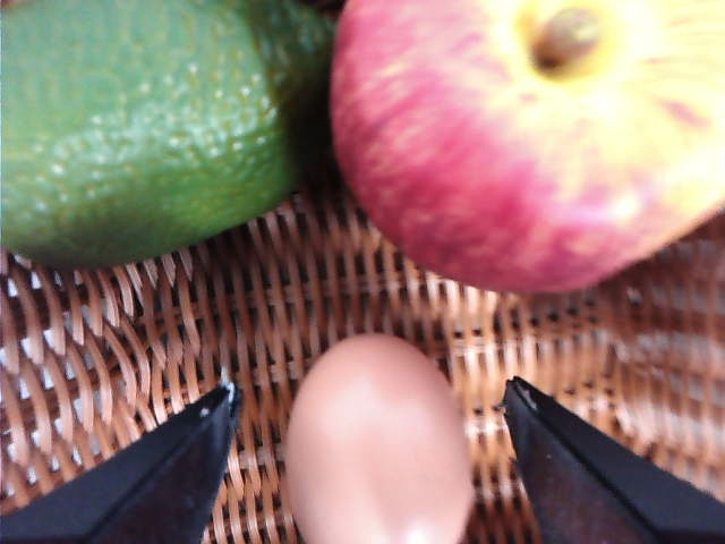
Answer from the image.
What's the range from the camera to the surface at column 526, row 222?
roughly 70 mm

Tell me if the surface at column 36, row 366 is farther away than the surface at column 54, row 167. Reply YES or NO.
YES

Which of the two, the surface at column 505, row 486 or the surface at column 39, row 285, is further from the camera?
the surface at column 505, row 486

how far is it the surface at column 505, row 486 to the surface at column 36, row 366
roughly 126 mm

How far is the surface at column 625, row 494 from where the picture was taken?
roughly 78 mm

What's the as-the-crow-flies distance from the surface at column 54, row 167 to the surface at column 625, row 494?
roughly 105 mm

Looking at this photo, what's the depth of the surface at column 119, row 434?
roughly 138 mm

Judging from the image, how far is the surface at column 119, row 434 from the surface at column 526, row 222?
roughly 123 mm

